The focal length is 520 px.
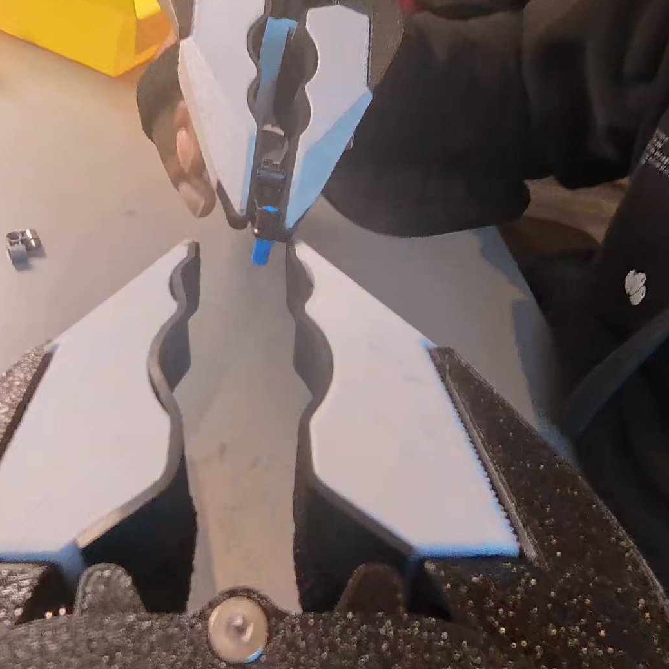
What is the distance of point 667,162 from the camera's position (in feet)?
0.87

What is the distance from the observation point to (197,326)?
240mm

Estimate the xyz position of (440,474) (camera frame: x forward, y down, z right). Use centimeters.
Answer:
(7.8, 1.9, 1.3)

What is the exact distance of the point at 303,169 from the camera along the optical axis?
150 millimetres

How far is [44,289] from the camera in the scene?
220 mm

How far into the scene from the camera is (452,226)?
368mm

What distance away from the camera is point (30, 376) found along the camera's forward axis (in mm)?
82

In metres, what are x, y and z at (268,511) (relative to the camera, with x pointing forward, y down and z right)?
(0.195, 0.065, -0.027)

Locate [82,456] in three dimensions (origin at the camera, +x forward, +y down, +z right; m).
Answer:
(0.071, 0.017, -0.037)

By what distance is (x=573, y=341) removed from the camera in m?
0.30

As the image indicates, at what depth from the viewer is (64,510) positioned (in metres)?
0.06

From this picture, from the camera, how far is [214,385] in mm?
222
